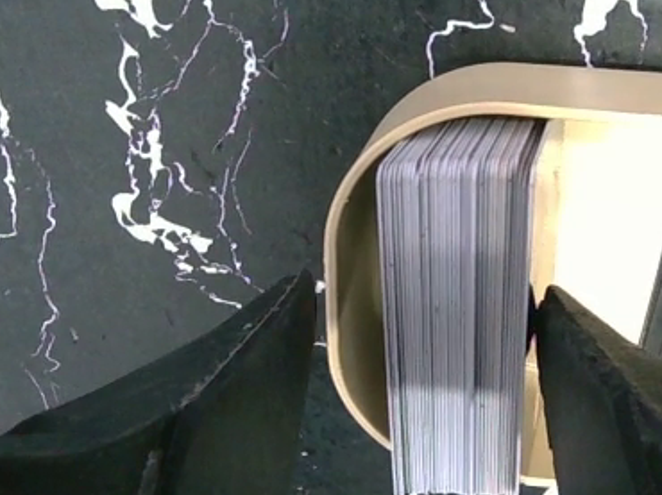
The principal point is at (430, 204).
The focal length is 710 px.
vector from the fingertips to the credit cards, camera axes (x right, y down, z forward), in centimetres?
[0.6, -0.1, -1.5]
